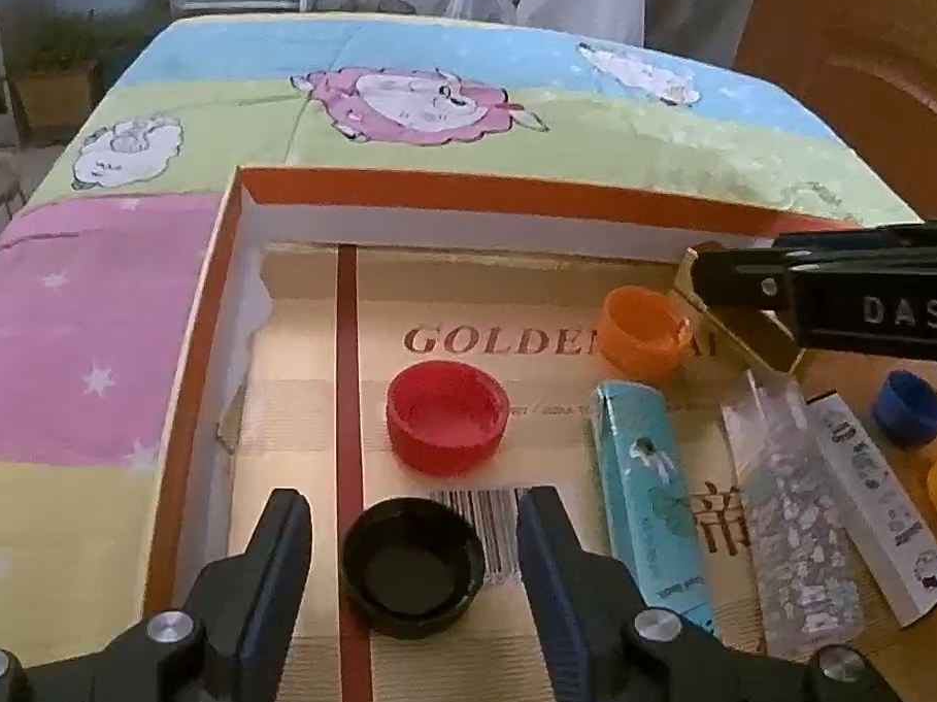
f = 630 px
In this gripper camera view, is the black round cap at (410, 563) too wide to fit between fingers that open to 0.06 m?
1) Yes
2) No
2

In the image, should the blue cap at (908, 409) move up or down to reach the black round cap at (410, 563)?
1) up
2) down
2

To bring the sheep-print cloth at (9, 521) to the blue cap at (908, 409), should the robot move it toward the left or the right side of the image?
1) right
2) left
1

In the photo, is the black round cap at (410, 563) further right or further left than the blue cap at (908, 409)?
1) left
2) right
1

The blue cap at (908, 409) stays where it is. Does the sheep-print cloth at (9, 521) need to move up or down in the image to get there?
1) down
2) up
2

